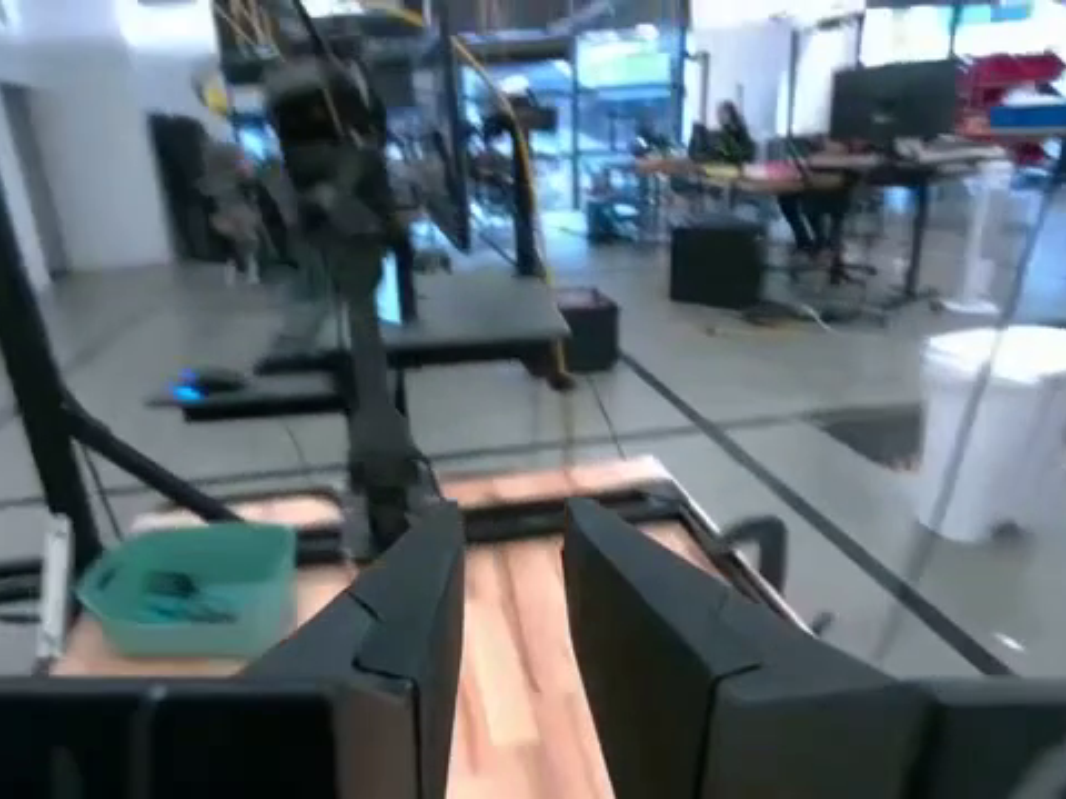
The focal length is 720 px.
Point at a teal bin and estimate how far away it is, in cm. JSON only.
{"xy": [187, 589], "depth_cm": 81.8}
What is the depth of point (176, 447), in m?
3.054
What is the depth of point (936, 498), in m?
2.252
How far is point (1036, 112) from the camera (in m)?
4.757
